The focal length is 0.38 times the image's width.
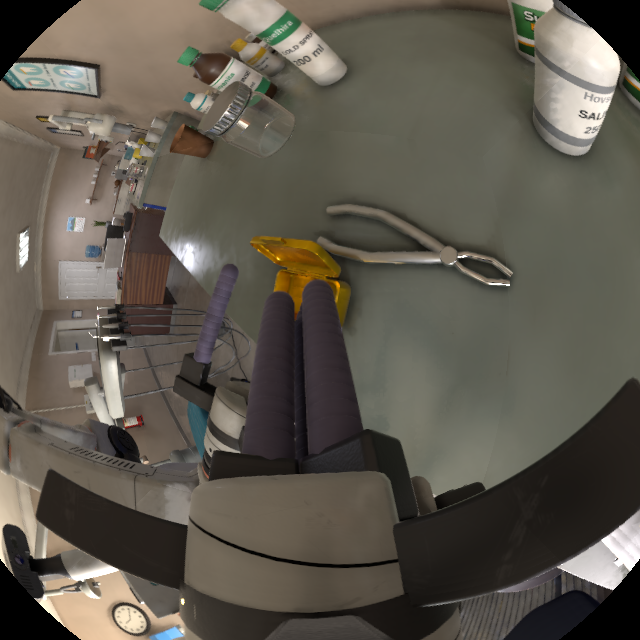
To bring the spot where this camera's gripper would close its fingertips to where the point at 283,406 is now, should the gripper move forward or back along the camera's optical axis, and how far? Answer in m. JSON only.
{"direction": "back", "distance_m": 0.066}

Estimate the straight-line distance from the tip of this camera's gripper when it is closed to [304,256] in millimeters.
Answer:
63

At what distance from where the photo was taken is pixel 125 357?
135.15 inches

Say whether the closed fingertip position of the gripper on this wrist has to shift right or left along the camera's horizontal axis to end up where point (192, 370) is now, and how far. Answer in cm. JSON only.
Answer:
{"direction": "left", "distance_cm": 10.7}

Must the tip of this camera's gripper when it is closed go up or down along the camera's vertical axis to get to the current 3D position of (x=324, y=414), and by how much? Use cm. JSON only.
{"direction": "down", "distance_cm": 3.7}

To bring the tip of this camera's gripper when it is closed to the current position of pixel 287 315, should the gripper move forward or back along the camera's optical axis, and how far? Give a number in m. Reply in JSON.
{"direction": "back", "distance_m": 0.027}

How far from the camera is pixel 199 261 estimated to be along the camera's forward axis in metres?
0.383

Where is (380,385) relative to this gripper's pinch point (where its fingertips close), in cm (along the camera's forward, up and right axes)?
(5.3, -6.6, 6.2)

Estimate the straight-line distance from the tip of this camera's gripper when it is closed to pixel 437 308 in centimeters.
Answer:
10.1

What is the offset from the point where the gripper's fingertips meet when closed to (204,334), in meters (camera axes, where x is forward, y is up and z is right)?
(0.056, -0.024, -0.092)

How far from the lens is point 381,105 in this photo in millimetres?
173

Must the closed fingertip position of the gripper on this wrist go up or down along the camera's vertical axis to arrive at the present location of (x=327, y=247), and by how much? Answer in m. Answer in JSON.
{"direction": "up", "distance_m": 0.054}

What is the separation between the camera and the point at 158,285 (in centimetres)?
230.8

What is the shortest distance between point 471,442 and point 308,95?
1.419 feet

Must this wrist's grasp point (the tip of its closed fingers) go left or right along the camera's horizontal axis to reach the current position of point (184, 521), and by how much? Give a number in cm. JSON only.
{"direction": "left", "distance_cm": 12.8}

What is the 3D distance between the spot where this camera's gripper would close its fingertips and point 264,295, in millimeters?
147

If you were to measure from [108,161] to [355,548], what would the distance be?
5.964 meters

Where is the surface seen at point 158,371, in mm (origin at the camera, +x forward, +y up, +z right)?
(3393, -876, -2746)

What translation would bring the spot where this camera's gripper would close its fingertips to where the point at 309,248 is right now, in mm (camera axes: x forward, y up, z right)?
(13, 36, 4)

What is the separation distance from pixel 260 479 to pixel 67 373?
15.778 ft
